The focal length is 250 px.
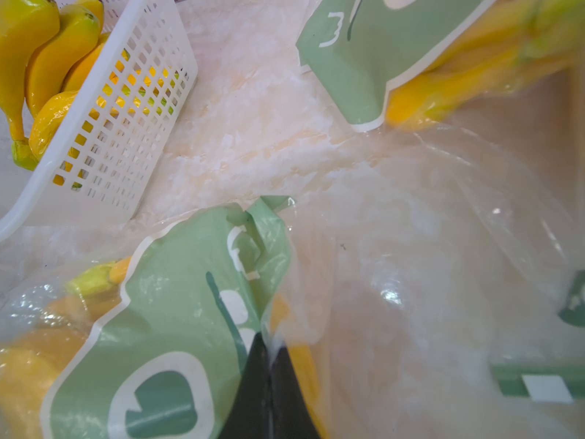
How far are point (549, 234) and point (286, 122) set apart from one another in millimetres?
193

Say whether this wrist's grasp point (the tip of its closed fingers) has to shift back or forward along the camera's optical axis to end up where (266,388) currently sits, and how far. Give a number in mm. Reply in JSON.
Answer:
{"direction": "back", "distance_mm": 25}

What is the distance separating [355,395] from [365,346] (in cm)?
2.7

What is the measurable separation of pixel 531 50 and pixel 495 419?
162mm

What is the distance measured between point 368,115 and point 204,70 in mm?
217

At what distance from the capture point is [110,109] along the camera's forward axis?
179 millimetres

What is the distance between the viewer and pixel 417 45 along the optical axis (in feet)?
0.417

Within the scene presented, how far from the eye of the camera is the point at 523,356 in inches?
5.60

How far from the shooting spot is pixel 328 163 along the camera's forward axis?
8.00 inches

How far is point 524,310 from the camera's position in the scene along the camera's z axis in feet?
0.482

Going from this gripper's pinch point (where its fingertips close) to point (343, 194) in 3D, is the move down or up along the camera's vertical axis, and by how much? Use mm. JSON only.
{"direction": "up", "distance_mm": 66}

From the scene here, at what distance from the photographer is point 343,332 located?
0.169 meters

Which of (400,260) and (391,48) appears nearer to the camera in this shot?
(391,48)

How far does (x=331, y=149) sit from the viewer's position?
20.6 centimetres

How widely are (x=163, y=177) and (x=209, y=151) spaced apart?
0.194 feet

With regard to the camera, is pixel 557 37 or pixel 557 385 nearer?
pixel 557 37

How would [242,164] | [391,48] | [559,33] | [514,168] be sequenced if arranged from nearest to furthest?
1. [559,33]
2. [391,48]
3. [514,168]
4. [242,164]

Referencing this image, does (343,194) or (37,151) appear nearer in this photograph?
(343,194)

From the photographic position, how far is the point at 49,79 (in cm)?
24.1

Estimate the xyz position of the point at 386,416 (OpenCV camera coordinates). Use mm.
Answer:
(53, 106, 152)

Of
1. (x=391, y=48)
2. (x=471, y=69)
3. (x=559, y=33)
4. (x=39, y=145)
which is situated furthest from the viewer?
(x=39, y=145)

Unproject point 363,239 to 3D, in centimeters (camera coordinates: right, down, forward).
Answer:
(4.9, 1.3, 18.0)

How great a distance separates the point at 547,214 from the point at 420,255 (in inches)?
2.78

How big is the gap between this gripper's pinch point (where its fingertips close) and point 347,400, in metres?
0.093

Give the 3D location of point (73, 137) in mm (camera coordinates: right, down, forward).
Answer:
(-148, -52, 152)

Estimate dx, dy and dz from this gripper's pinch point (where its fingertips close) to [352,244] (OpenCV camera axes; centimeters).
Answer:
(5.0, -3.1, 8.5)

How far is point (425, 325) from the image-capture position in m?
0.158
